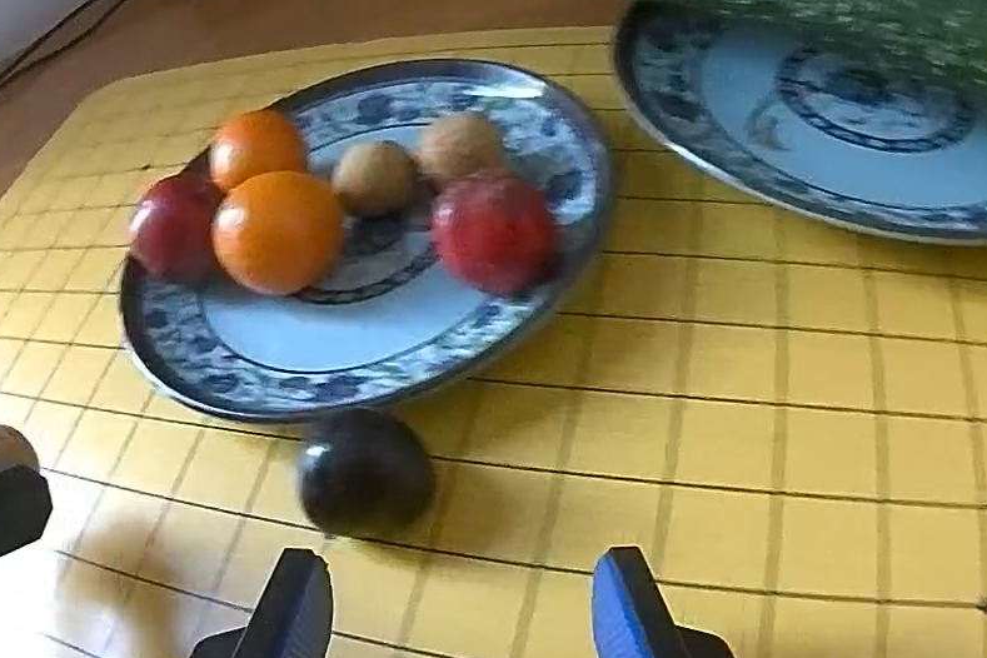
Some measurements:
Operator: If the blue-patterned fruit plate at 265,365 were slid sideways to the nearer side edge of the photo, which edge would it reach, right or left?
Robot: Left.
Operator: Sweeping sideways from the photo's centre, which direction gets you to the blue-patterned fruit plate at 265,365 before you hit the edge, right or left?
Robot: Left.
